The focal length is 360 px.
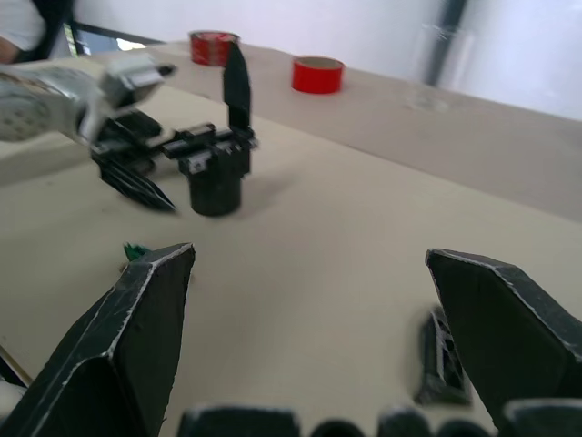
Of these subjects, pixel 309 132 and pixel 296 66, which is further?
pixel 296 66

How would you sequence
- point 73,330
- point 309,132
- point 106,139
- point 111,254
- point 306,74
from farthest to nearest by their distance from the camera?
1. point 306,74
2. point 309,132
3. point 106,139
4. point 111,254
5. point 73,330

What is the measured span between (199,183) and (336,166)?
0.174 metres

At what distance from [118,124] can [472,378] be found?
0.339 m

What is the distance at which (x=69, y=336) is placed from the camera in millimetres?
61

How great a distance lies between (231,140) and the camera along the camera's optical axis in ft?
0.976

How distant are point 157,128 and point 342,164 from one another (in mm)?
201

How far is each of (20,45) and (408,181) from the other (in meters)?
1.337

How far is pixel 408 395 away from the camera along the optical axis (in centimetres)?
18.9

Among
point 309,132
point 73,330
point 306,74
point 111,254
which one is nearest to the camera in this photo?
point 73,330

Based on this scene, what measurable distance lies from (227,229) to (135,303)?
23.2 centimetres

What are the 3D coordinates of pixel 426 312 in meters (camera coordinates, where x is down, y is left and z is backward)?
(0.064, -0.088, -0.235)

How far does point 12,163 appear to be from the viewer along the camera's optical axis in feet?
1.179

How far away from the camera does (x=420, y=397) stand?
18.8 cm

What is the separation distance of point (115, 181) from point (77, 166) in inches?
3.05

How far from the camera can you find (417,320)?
229 mm

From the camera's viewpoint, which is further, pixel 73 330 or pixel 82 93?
pixel 82 93

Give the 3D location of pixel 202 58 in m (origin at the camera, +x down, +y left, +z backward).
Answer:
(-0.319, 0.184, -0.721)

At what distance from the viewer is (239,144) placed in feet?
0.967

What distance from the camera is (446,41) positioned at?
1.838ft

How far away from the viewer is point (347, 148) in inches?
17.77

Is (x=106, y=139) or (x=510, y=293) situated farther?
(x=106, y=139)

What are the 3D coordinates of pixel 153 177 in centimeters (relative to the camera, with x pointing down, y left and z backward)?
(-3.8, 13.9, -35.3)
